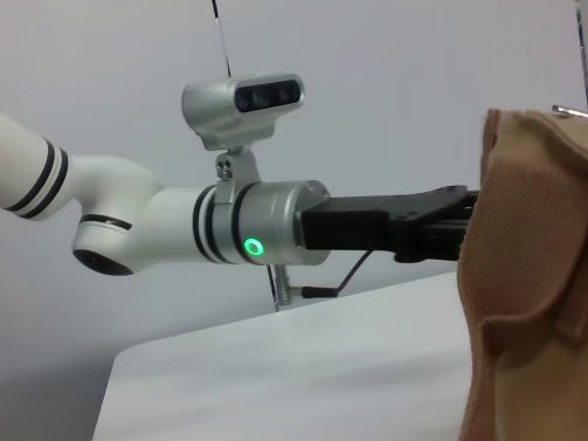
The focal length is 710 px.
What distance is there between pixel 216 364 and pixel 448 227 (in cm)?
34.7

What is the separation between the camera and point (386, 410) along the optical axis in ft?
1.789

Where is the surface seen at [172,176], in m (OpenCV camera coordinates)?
(-0.139, -0.051, 0.804)

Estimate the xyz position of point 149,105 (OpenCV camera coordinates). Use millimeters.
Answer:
(-162, -128, 787)

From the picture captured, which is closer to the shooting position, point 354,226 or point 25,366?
point 354,226

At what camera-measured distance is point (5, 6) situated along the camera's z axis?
748 millimetres

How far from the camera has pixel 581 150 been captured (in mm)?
268

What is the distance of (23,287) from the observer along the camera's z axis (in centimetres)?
78.5

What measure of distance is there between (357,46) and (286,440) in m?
0.459

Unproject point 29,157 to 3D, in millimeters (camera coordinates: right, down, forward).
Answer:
(-188, -45, 500)

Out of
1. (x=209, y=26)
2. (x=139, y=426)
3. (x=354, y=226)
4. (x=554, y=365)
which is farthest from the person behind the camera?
(x=209, y=26)

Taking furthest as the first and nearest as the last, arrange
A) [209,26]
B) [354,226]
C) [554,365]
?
[209,26], [354,226], [554,365]

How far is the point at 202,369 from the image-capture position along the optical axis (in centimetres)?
69.7

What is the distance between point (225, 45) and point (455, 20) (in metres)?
0.262

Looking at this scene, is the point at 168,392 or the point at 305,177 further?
the point at 305,177

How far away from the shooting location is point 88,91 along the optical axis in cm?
77.6

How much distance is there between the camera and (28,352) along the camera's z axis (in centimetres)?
79.9

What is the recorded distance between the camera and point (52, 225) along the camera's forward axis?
2.552 ft

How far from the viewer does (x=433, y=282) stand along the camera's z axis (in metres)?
0.833

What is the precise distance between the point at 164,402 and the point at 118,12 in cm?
41.7

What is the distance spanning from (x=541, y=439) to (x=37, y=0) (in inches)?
26.63

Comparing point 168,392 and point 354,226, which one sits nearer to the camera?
point 354,226

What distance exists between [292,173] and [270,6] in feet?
0.616
